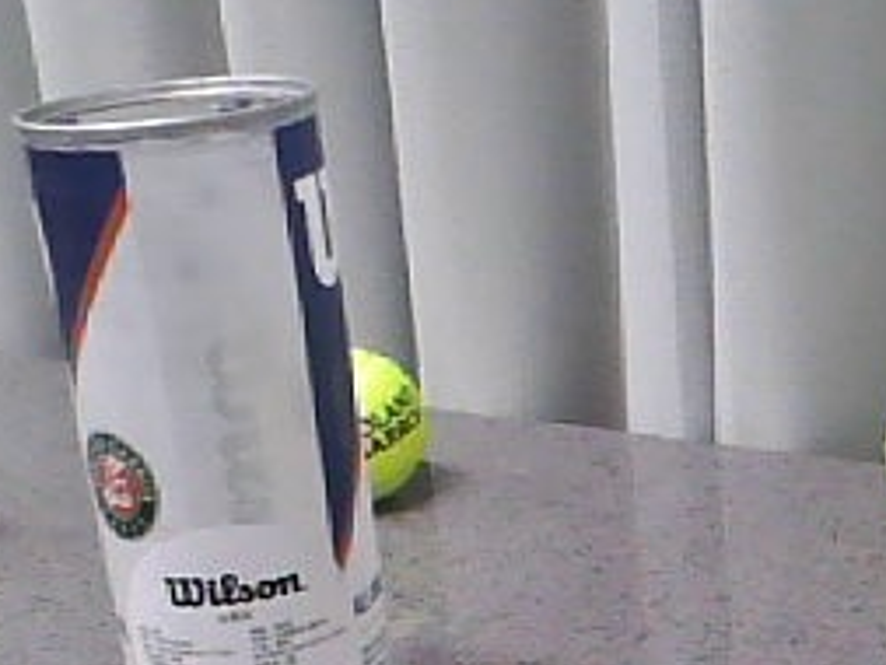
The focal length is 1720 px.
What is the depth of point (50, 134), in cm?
40.1
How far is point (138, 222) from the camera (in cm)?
40.7
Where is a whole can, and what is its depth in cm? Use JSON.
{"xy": [215, 474], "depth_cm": 43.6}
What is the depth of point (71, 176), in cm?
40.4
